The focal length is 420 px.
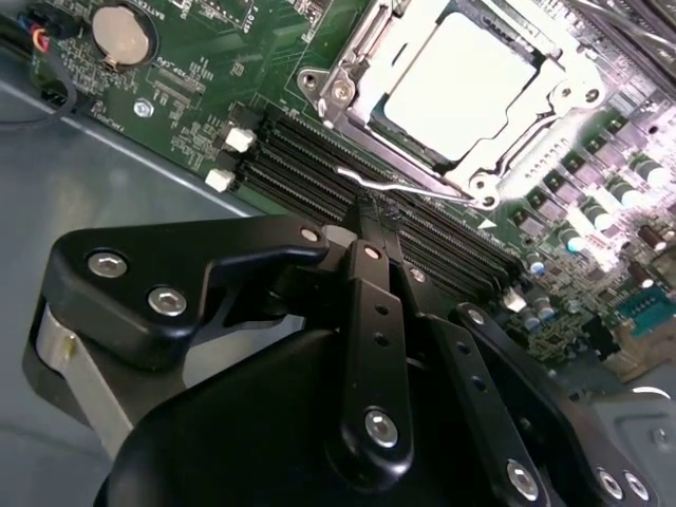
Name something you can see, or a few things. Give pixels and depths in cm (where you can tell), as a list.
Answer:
- cpu cover [344, 90]: 15.8 cm
- thin wire locking lever [416, 190]

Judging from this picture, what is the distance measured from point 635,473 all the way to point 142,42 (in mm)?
190

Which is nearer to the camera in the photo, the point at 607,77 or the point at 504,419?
the point at 504,419

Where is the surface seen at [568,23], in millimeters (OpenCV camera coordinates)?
(82, -80, 146)

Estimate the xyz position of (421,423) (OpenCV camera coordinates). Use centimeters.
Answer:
(1.6, 3.2, 7.7)

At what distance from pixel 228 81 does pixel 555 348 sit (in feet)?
0.733

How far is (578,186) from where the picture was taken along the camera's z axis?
18.0cm

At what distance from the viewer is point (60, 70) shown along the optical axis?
0.488 ft

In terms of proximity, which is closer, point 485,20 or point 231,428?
point 231,428

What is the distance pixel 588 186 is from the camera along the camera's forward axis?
0.181 metres

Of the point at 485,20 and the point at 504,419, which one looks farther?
the point at 485,20

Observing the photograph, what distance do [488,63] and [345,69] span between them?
5.1 centimetres

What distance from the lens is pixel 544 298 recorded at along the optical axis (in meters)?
0.219

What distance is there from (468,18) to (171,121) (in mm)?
121

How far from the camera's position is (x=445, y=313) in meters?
0.112

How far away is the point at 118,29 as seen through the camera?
14.9 centimetres

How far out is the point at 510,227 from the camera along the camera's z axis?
0.196 m

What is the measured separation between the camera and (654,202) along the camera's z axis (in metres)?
0.185
